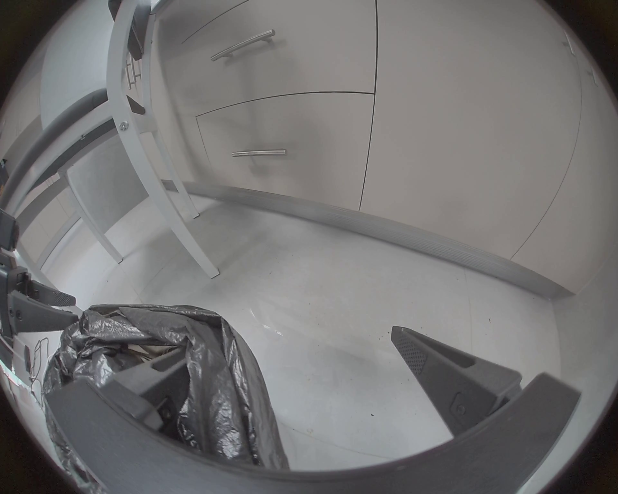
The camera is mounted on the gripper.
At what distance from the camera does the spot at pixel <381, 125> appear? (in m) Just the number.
0.211

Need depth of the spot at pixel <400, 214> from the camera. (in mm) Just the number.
303

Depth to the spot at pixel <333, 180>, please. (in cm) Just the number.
31.9

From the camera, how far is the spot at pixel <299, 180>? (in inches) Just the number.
13.9

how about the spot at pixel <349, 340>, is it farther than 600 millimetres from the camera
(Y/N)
N

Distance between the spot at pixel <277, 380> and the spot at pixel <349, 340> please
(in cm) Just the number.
14.1

